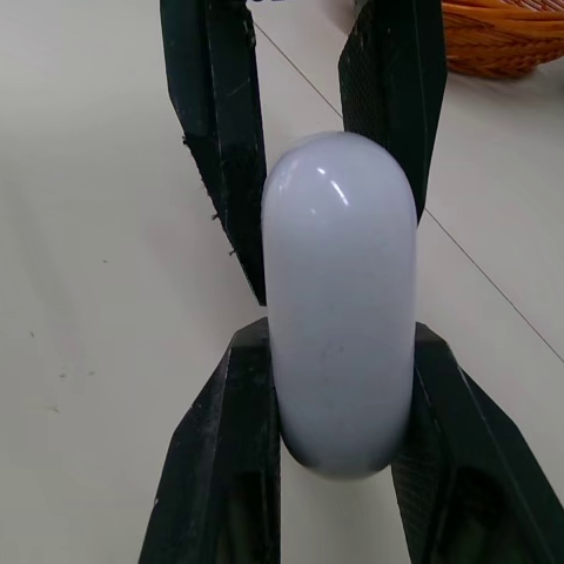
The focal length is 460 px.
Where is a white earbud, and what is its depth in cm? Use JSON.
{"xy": [338, 208], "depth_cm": 6.3}
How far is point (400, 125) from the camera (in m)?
0.097
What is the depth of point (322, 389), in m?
0.065
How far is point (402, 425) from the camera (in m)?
0.070
